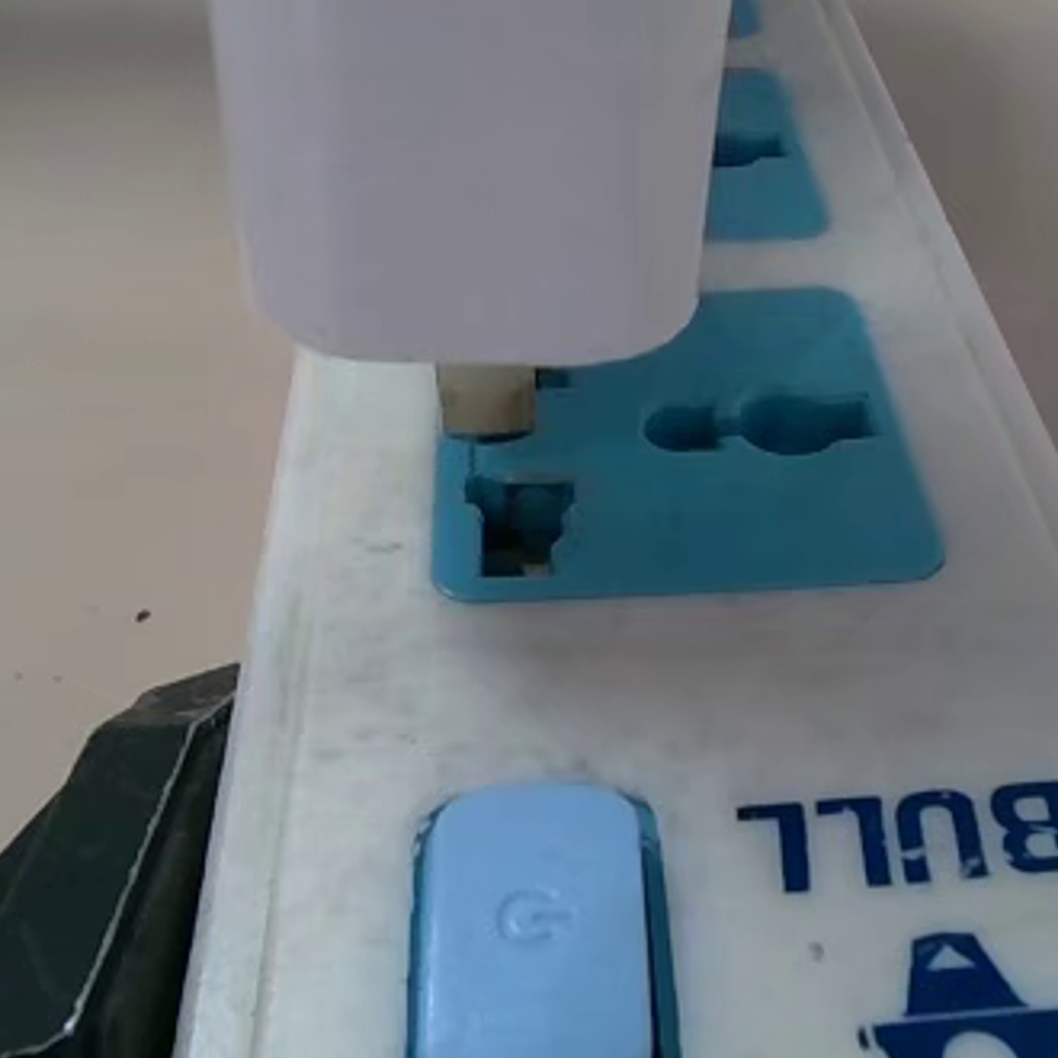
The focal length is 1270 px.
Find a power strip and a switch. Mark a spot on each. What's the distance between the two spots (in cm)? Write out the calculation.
Power strip: at (976, 950), depth ≈ 6.4 cm
Switch: at (533, 934), depth ≈ 6.3 cm
Difference in the image plane ≈ 2.2 cm
Depth difference = 6.4 - 6.3 = 0.1 cm
Straight-line distance = √(difference in the image plane² + depth difference²) = √(2.2² + 0.1²) = 2.2 cm
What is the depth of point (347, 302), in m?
0.068
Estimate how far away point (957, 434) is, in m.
0.089
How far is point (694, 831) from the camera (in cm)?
6.8
